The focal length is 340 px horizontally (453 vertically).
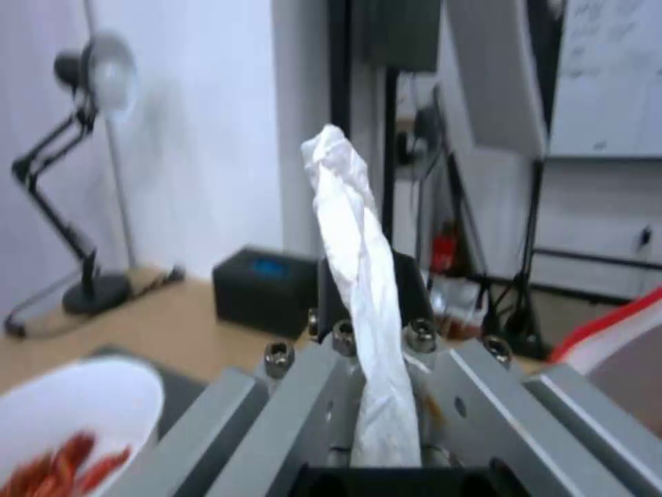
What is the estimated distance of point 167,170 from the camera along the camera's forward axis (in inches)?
34.68

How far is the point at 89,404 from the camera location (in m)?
0.477

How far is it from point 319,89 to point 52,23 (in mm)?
689

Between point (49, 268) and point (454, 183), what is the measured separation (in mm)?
2364

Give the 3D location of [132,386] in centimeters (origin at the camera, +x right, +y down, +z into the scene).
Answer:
(-28.5, 14.7, 47.2)

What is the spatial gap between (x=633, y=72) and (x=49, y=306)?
113.05 inches

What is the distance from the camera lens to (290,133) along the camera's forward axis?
2.545 ft

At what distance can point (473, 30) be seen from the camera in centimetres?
146.9

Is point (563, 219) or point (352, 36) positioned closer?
point (352, 36)

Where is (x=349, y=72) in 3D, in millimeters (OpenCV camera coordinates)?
(41, -309, 784)

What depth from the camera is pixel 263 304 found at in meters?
0.678

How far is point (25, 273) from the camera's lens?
1.022 metres

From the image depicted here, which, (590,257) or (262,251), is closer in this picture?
(262,251)

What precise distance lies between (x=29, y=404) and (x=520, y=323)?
219.9 cm

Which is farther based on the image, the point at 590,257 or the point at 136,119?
the point at 590,257

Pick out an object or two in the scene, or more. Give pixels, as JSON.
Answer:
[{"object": "twisted white tissue", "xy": [355, 262]}]

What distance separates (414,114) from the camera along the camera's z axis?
104.63 inches

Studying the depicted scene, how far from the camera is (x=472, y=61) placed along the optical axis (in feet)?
5.127
